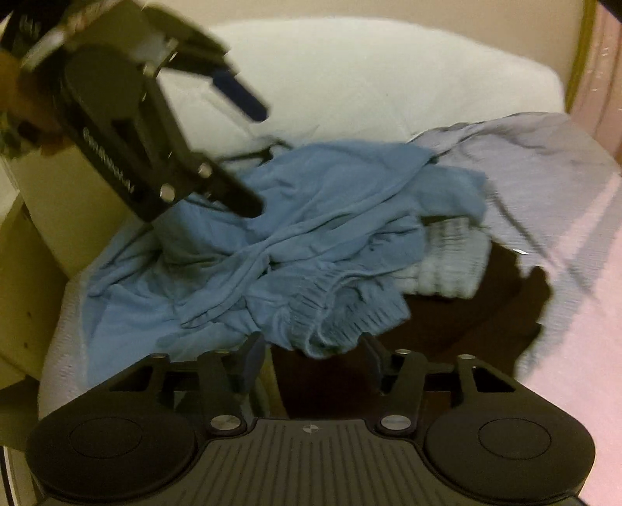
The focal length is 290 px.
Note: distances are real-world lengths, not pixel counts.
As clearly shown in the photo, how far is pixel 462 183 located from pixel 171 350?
12.99 inches

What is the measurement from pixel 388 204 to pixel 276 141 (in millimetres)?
168

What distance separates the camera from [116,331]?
20.5cm

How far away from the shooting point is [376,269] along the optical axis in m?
0.228

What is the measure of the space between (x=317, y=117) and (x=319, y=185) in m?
0.150

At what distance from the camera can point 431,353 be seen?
0.211m

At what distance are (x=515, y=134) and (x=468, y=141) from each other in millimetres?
172

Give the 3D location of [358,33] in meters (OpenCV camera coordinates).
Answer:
(0.077, -0.345, 0.319)

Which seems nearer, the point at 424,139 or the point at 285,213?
the point at 285,213

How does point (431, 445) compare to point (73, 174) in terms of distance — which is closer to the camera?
point (431, 445)

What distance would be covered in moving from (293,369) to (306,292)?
0.060m

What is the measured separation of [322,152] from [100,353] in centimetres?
29.3

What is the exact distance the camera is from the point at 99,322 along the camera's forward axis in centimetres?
20.7

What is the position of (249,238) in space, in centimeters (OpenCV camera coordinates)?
(-5.3, -2.5, 26.3)

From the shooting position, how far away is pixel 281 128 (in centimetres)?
35.1

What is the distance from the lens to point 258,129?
33.6 cm

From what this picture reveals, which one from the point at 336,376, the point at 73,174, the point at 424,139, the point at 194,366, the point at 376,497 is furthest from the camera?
the point at 424,139

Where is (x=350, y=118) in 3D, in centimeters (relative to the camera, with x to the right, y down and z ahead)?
(6.3, -21.4, 37.4)

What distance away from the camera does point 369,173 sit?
278 millimetres

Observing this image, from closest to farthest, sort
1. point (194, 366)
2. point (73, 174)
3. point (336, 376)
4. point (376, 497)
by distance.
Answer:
point (376, 497)
point (194, 366)
point (336, 376)
point (73, 174)

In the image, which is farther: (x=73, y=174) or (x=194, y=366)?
(x=73, y=174)

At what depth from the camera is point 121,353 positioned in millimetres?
189

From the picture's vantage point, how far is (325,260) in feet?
0.760
